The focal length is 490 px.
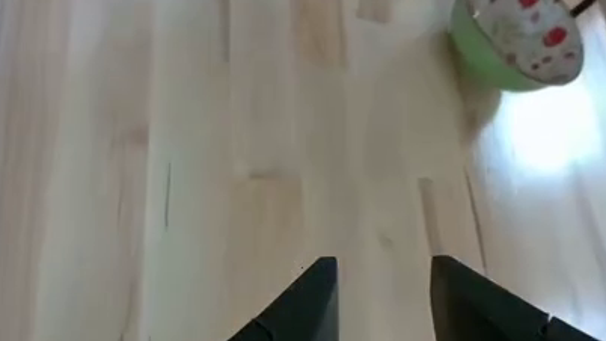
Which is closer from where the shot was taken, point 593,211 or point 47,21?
point 47,21

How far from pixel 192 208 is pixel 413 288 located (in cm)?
14.2

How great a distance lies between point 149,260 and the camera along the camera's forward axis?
25.0 cm

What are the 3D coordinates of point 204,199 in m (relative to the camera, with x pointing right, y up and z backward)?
(-0.053, -0.016, -0.273)

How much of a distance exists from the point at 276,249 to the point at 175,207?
59mm

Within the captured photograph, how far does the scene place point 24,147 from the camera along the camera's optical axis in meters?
0.25

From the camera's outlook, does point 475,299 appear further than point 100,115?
No

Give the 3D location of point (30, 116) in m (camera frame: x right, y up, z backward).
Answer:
(-0.135, 0.026, -0.259)

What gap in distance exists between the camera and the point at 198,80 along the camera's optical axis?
30.3 cm

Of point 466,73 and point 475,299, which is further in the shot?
point 466,73

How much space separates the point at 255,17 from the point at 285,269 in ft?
0.56

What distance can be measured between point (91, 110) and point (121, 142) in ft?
0.07

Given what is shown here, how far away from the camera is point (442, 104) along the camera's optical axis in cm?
37.4

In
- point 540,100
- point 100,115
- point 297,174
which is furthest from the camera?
point 540,100

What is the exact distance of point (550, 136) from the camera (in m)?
0.41

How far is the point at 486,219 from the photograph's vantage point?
0.34 meters

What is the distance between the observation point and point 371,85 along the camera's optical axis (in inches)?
13.98

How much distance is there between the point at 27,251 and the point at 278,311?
197 mm

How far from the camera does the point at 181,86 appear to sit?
297 mm

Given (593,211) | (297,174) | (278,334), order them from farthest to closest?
(593,211), (297,174), (278,334)

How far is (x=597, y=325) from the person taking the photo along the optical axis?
1.119 ft

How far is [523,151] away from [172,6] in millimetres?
282

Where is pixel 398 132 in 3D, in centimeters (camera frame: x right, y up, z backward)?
(6.8, 2.7, -34.6)
